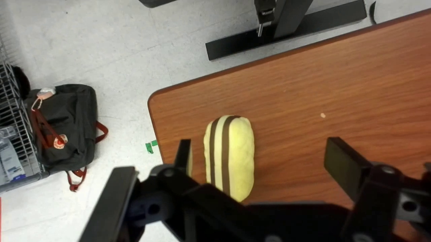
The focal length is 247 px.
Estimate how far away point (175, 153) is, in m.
0.290
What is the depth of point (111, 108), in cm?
104.9
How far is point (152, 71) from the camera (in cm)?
101.3
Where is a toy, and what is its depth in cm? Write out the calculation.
Pixel: (232, 154)
Opposite edges: (205, 158), (253, 158)
Apparent size = 253 − 205 = 48 px
Real size ≈ 5.0 cm
Depth = focal length × real size / apparent size = 247 × 5.0 / 48 = 25.7 cm
